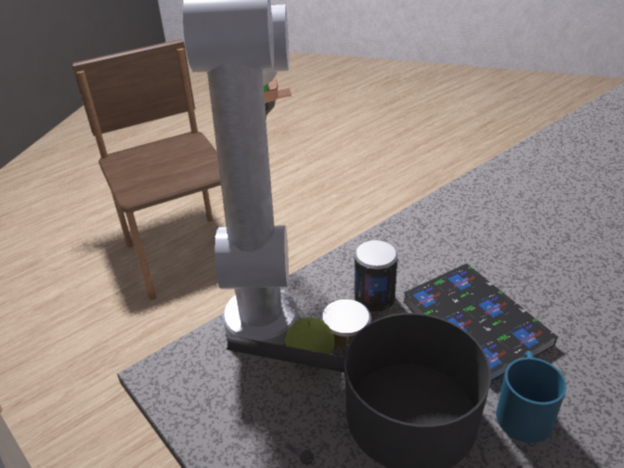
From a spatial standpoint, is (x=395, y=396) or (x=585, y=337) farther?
(x=585, y=337)

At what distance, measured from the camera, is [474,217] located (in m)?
1.308

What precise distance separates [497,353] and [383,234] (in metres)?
0.373

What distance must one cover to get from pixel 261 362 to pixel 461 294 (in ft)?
1.212

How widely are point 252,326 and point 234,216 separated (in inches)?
8.53

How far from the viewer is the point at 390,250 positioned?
1.064m

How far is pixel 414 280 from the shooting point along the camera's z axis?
3.814 feet

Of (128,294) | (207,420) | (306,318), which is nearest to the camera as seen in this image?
(207,420)

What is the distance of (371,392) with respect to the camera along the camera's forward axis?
3.156 feet

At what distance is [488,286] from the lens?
111.0 centimetres

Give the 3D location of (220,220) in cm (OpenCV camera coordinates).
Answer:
(-42.5, -6.2, 285.4)

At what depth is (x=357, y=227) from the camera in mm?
2774

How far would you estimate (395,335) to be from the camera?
0.962 meters

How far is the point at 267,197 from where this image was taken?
0.921 meters

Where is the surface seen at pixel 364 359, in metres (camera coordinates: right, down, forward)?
(0.081, 0.195, 0.958)

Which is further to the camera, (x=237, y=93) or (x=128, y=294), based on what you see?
(x=128, y=294)

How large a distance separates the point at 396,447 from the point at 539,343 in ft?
1.078
